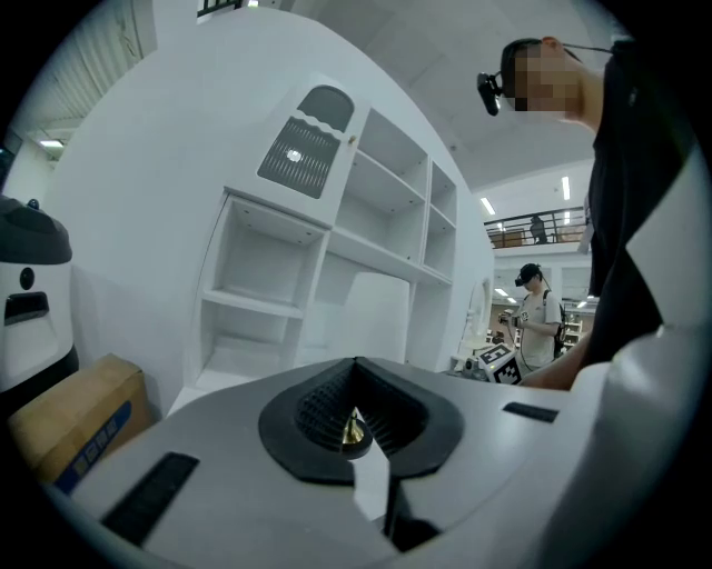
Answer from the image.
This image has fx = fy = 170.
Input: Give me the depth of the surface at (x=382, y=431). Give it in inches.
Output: 3.1 inches
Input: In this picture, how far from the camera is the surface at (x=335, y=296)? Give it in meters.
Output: 0.745 meters
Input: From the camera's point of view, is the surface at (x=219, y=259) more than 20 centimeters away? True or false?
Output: true
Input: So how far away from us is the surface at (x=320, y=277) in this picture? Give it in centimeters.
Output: 70.8 centimeters
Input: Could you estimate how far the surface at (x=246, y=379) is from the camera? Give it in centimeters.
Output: 41.4 centimeters
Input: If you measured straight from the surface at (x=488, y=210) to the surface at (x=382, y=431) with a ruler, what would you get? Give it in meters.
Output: 5.387 meters
